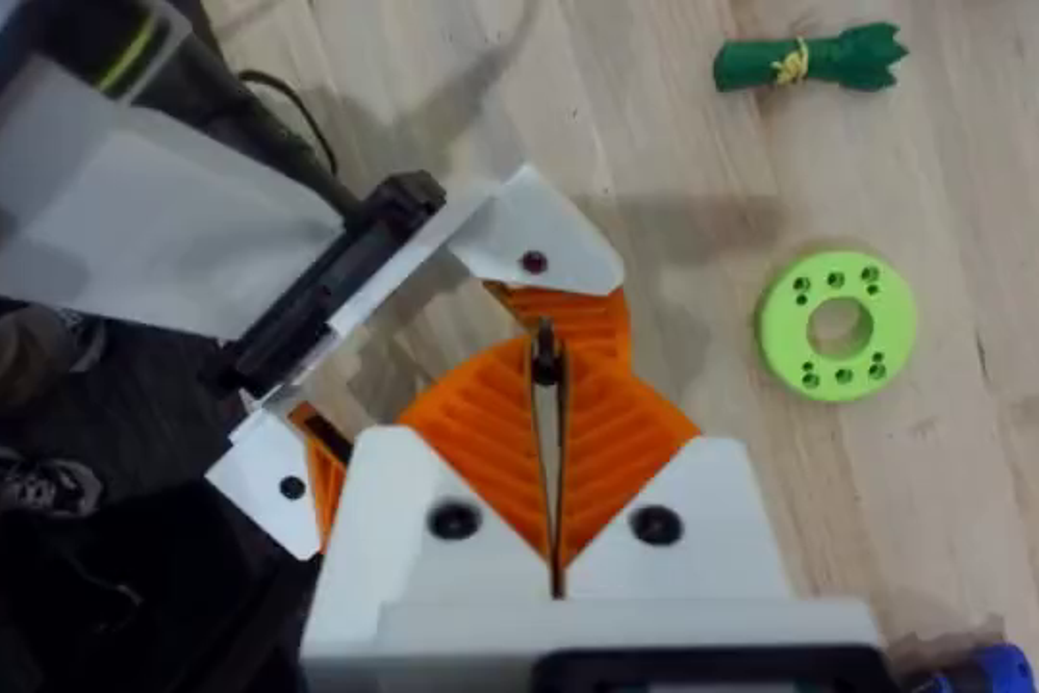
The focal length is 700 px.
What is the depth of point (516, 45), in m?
0.41
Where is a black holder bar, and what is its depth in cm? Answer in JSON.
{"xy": [331, 289], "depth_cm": 23.8}
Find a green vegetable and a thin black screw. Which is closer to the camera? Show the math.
Green vegetable: pixel (810, 56), depth ≈ 38.2 cm
Thin black screw: pixel (545, 347), depth ≈ 18.4 cm
Comparison: 18.4 < 38.2
Closer: thin black screw
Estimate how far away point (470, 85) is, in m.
0.41
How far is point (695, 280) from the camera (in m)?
0.43
